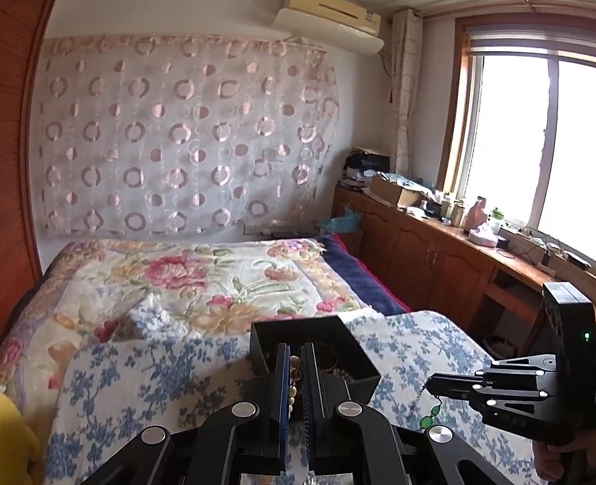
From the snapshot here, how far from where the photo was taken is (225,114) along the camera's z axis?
6.178 ft

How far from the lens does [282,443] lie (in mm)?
65

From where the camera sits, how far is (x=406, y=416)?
30.1cm

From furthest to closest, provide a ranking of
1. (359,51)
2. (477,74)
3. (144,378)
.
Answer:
(359,51)
(477,74)
(144,378)

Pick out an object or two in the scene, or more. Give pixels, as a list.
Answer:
- green pendant (433, 413)

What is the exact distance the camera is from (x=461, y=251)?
137.2 cm

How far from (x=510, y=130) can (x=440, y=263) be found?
109.7 cm

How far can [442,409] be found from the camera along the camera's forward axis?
0.310 metres

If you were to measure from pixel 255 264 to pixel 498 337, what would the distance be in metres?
1.513

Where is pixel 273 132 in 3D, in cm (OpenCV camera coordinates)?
(-17.8, -82.5, 206.2)

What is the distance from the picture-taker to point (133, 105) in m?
1.588

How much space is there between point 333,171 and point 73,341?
7.142ft

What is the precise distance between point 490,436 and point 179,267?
3.980 ft

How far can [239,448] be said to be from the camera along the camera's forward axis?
61 millimetres

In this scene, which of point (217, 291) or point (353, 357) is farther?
point (217, 291)

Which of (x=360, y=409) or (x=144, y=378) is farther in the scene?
(x=144, y=378)

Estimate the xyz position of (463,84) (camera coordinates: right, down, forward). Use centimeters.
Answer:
(120.1, -121.0, 166.9)

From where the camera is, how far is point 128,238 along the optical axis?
1879mm
